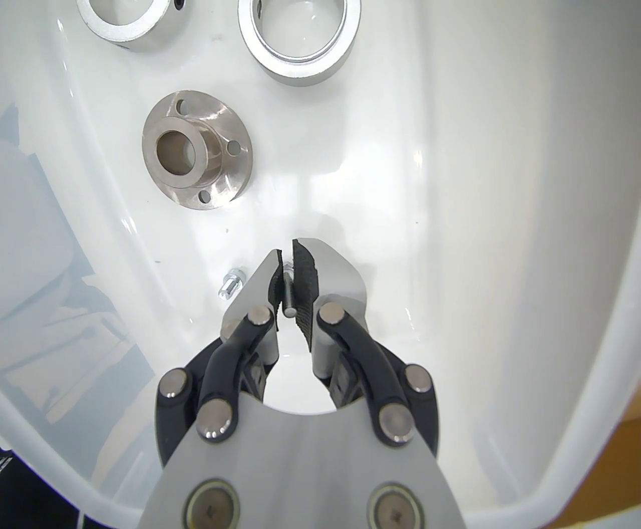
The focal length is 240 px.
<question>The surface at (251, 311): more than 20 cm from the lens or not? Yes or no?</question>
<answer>no</answer>
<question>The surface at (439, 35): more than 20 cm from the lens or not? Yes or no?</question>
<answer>no</answer>
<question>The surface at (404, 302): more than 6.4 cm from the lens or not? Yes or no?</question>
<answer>yes</answer>
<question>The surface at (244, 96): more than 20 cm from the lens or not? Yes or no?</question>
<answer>no</answer>
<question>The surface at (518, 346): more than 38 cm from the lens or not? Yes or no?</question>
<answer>no</answer>
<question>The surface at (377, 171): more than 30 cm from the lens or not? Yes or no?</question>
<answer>no</answer>
